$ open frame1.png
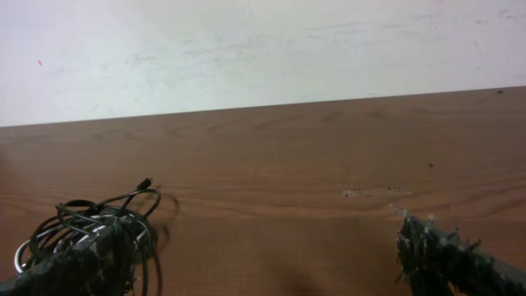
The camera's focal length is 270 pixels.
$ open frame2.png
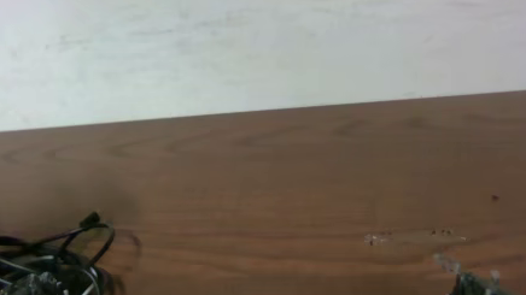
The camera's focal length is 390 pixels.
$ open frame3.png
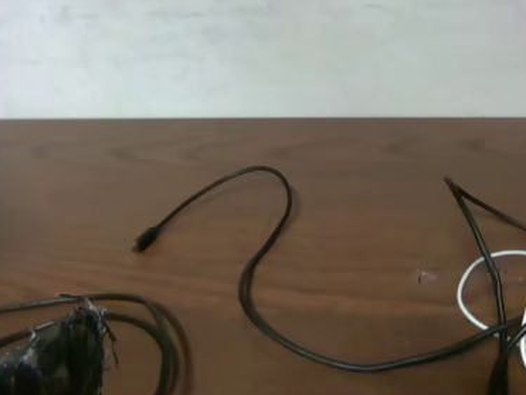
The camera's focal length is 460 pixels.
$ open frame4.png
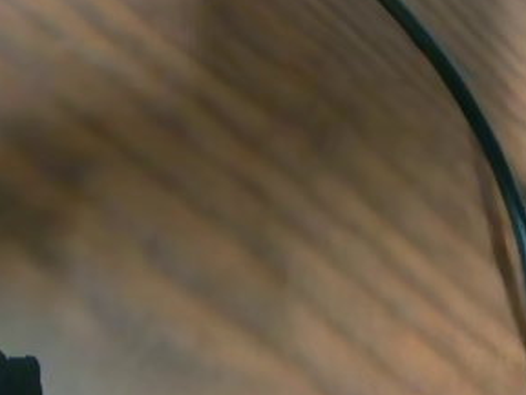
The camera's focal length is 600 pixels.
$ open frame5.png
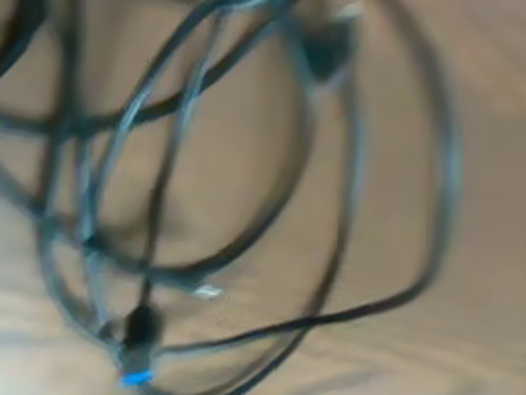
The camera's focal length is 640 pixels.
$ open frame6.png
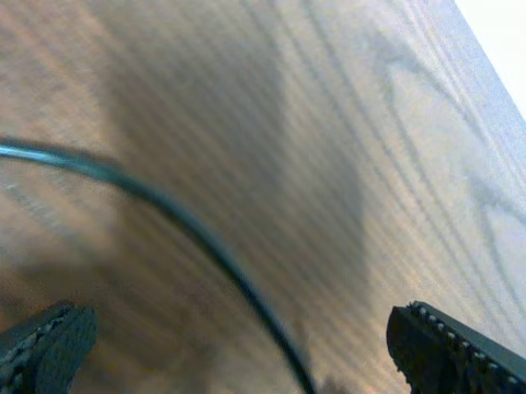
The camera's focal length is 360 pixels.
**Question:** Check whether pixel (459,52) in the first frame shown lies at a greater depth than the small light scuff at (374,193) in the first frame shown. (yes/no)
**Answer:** yes

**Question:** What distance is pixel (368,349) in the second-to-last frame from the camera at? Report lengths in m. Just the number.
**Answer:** 0.373

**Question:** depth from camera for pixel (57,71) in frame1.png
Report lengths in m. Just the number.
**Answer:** 0.647

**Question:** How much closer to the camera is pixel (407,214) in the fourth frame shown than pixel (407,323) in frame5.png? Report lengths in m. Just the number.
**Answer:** 0.223

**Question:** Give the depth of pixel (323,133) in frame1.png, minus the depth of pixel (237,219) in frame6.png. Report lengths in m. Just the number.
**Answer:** 0.338

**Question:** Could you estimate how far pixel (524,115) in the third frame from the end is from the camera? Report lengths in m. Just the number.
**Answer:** 0.180

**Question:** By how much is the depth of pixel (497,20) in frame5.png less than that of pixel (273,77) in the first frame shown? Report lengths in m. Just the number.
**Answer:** 0.156

